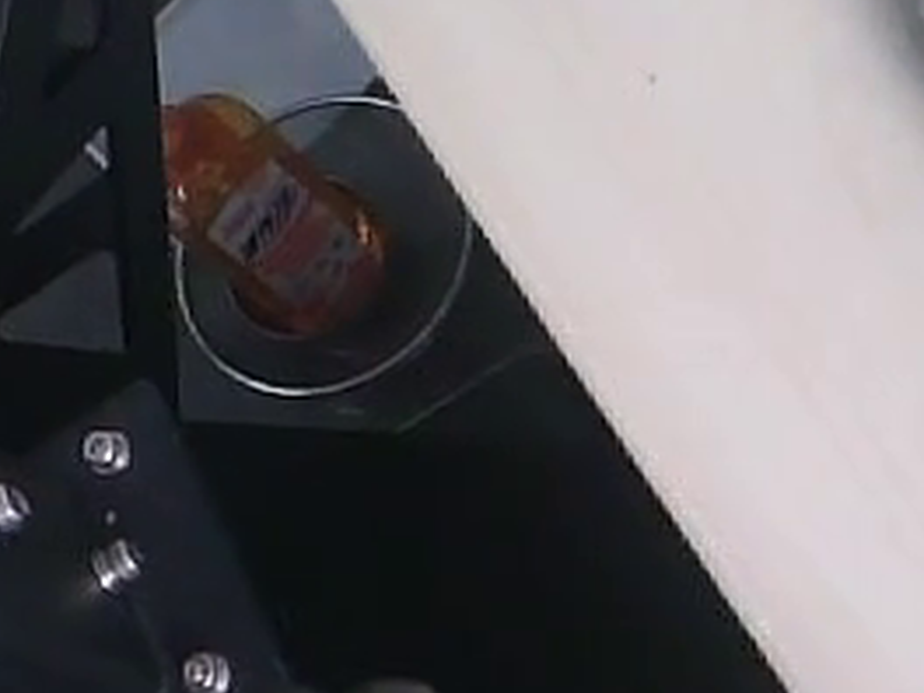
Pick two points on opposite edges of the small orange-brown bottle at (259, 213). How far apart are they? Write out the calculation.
Real size ≈ 10.5 cm
Endpoints: (210, 263), (309, 164)
Apparent size = √((309 − 210)² + (263 − 164)²) = 140 px
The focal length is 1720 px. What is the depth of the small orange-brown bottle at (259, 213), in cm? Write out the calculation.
Depth = focal length × real size / apparent size = 1720 × 10.5 / 140 = 129.0 cm
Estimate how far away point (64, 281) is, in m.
0.597
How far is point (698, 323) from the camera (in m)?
0.345
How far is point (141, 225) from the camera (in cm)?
57.4
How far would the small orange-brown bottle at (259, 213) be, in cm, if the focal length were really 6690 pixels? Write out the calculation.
Depth = focal length × real size / apparent size = 6690 × 10.5 / 140 = 501.8 cm
